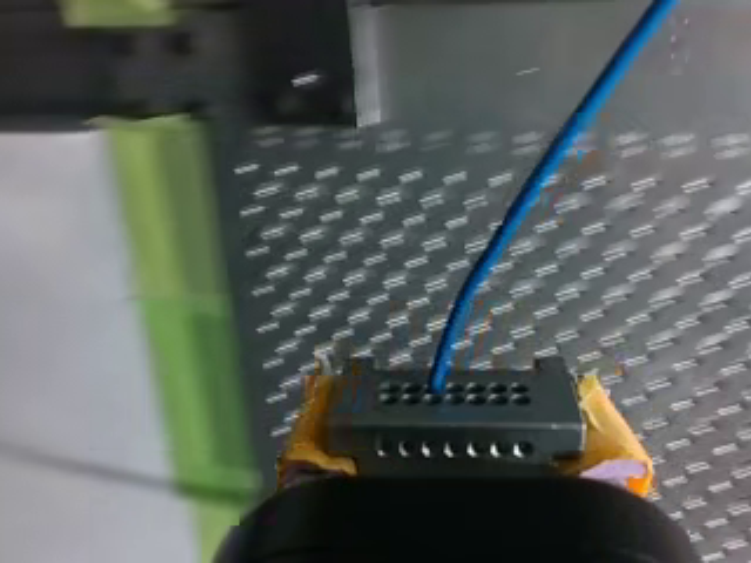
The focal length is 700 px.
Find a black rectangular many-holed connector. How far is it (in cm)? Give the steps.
Pixel: (501, 428)
Edges: (329, 417), (580, 417)
Apparent size = 580 - 329 = 251 px
True size ≈ 4.1 cm
Distance = focal length × true size / apparent size = 700 × 4.1 / 251 = 11.4 cm
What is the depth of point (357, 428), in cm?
11.3
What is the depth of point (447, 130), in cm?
30.2
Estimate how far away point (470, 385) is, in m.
0.12
